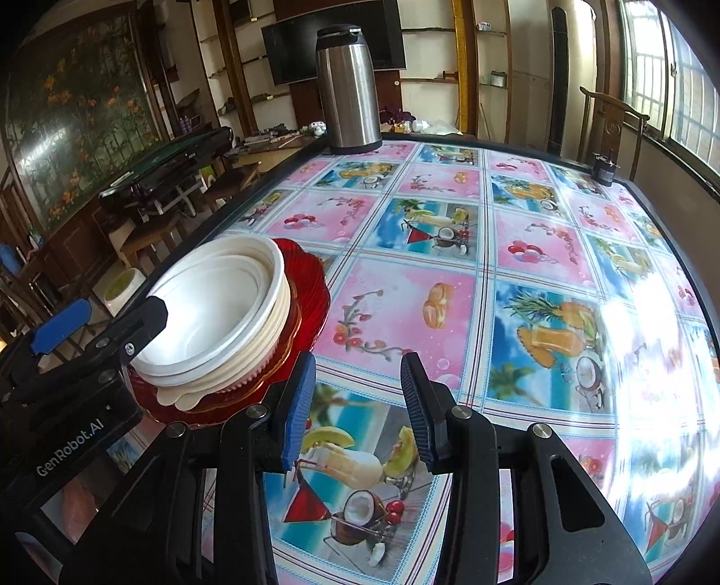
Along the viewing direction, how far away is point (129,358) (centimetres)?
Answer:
8.4 centimetres.
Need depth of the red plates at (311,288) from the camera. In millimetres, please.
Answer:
220 millimetres.
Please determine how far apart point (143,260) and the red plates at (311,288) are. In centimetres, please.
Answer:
180.6 centimetres.
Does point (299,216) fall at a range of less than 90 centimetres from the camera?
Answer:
Yep.
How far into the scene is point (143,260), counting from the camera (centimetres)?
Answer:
140.6 centimetres.
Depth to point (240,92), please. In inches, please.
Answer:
82.8 inches.
